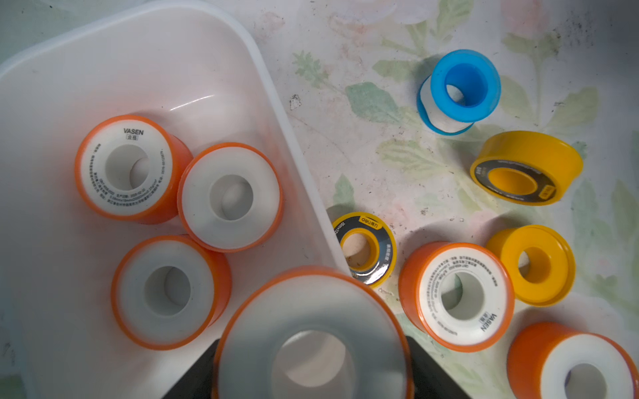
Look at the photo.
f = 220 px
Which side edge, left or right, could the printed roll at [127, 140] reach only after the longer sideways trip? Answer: right
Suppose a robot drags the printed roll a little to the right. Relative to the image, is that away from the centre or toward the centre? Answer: toward the centre
